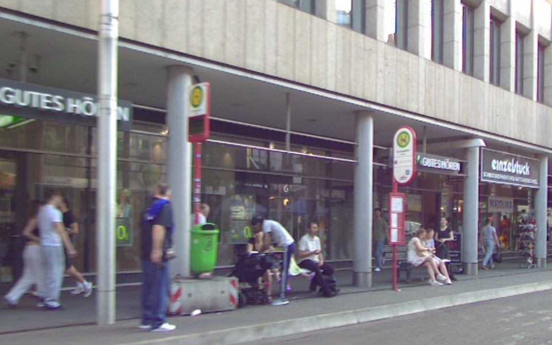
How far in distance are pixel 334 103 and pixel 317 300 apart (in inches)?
180

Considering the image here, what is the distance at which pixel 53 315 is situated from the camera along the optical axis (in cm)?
802

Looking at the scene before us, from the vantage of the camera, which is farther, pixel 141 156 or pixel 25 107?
pixel 141 156

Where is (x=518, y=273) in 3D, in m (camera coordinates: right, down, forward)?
(6.76, 2.72, 16.21)

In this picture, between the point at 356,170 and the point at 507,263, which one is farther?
the point at 507,263

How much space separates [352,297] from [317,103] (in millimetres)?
4324

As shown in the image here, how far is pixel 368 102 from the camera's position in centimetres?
1268

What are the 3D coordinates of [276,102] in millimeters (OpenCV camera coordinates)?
(-2, -1446, 12663)

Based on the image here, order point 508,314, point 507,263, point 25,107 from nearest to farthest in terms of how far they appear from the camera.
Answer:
point 25,107
point 508,314
point 507,263

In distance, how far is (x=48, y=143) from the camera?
12814 millimetres

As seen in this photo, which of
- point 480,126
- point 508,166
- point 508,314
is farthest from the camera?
point 508,166

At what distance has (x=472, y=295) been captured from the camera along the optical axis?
11.5 metres

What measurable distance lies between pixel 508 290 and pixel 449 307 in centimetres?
283

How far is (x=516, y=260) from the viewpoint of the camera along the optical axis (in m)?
22.5

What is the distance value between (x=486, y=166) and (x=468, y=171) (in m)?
1.11

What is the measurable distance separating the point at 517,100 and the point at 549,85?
3.32 m

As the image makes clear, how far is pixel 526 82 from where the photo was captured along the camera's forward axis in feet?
62.7

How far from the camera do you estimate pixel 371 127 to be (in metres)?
15.8

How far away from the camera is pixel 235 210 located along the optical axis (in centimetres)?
1462

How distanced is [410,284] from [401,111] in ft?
12.5

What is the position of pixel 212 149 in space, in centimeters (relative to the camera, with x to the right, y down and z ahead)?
(-178, -61, 1611)

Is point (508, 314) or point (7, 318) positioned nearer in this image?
point (7, 318)

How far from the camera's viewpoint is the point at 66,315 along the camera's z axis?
311 inches
